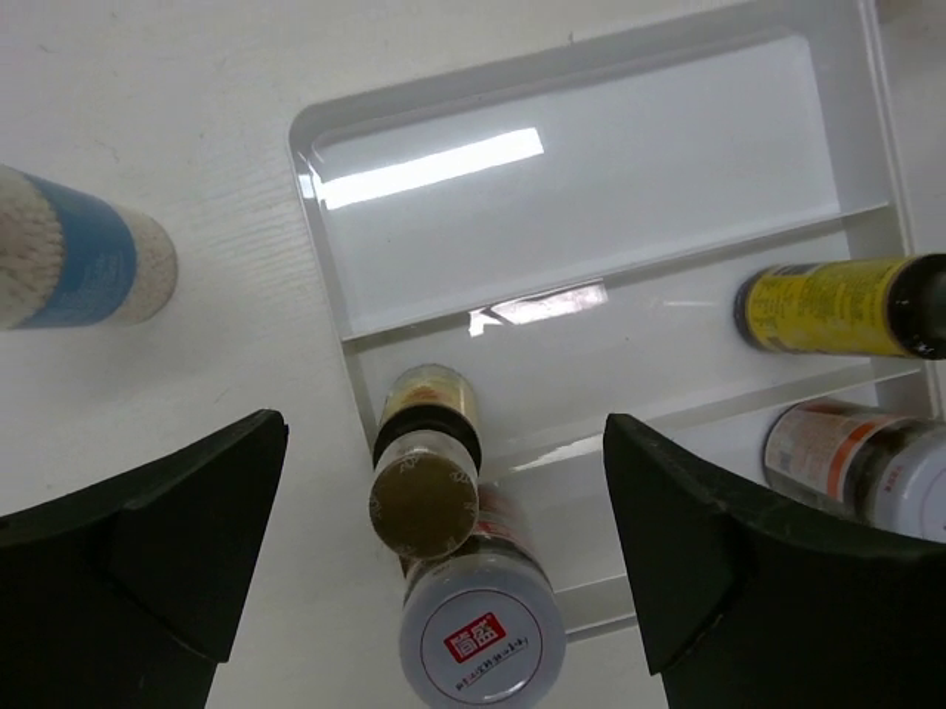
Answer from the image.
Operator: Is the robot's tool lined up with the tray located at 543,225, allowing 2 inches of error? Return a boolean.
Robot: false
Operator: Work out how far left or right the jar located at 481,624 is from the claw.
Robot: right 1.2 centimetres
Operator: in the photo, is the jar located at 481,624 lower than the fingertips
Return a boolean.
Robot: true
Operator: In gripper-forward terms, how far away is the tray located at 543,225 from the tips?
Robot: 15.6 centimetres
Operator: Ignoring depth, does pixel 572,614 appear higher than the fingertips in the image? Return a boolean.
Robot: false
